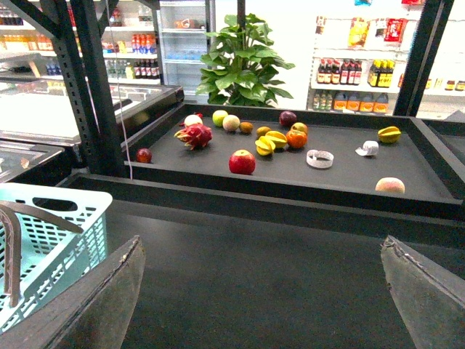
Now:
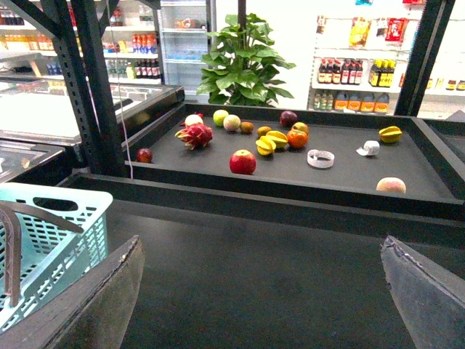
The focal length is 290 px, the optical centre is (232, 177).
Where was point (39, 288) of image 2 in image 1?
[39, 288]
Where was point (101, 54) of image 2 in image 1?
[100, 55]
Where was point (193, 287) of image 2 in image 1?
[193, 287]
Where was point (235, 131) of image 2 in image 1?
[235, 132]
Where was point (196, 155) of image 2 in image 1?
[195, 155]
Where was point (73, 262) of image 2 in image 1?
[72, 262]
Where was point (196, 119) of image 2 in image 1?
[195, 119]
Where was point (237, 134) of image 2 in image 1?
[236, 135]
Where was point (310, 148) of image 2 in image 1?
[309, 148]
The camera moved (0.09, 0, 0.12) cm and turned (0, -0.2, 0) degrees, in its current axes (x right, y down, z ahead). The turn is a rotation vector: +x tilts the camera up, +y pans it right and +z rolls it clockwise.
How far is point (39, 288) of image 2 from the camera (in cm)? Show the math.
Match in image 1: (39, 288)
Lens distortion: small
Without the rotation = (39, 288) rotated by (0, 0.2, 0) degrees = (40, 288)
Disparity in x = 40 − 39 = 1 px, too small to triangulate
Estimated depth ≈ 42.0 cm
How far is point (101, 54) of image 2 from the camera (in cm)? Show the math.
Match in image 1: (100, 55)
Lens distortion: small
Without the rotation = (100, 55) rotated by (0, 0.2, 0) degrees = (101, 55)
Disparity in y = 55 − 54 = 1 px, too small to triangulate
Estimated depth ≈ 79.9 cm
